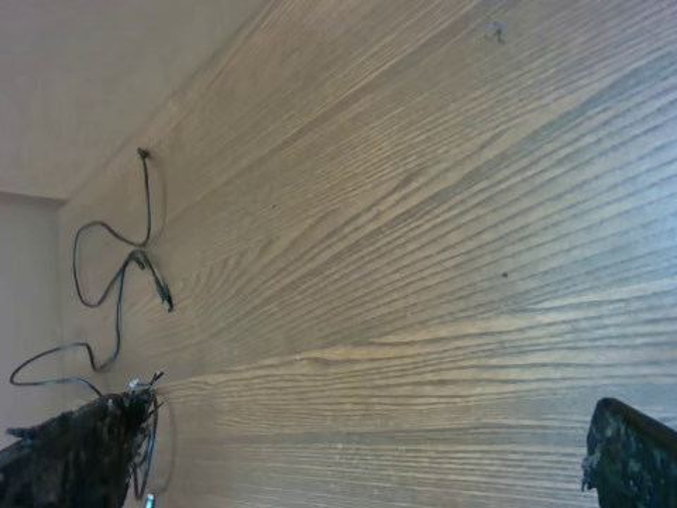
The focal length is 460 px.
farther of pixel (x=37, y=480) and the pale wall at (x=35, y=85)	The pale wall at (x=35, y=85)
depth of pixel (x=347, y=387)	39.5 cm
